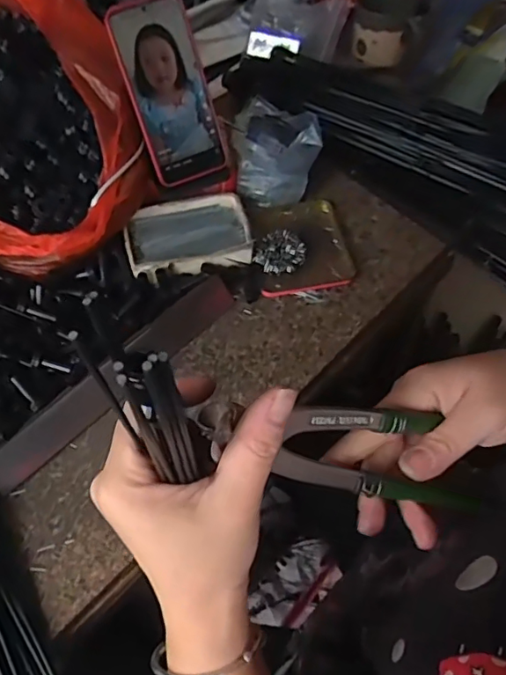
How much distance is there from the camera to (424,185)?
2.045 ft

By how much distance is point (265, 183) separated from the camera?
0.620 meters

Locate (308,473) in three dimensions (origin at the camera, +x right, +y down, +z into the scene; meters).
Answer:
(0.027, 0.068, 0.266)

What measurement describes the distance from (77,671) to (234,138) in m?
0.553

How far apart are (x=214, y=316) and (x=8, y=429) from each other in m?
0.225

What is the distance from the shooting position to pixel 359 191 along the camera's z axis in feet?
2.147

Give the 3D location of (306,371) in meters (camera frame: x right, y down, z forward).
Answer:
(0.051, 0.034, 0.524)

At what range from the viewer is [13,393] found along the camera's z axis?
0.489 metres

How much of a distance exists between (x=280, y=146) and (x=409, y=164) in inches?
5.73

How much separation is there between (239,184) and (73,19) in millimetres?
225

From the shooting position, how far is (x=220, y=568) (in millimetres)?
227

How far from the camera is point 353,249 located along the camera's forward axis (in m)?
0.605

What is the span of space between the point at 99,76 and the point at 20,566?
46.2 cm

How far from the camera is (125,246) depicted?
0.568 meters

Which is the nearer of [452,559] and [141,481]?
[141,481]

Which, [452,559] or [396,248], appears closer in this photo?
[452,559]

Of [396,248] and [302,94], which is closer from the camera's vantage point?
[396,248]

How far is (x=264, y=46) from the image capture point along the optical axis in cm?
77.2

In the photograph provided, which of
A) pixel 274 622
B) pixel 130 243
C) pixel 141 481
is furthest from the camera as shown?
pixel 274 622

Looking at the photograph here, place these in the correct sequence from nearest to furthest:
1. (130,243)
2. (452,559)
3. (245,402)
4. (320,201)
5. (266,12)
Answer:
(452,559) → (245,402) → (130,243) → (320,201) → (266,12)

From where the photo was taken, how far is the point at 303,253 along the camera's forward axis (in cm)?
58.4

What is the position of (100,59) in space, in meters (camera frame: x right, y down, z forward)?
(-0.155, -0.281, 0.564)

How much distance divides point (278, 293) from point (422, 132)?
24.9cm
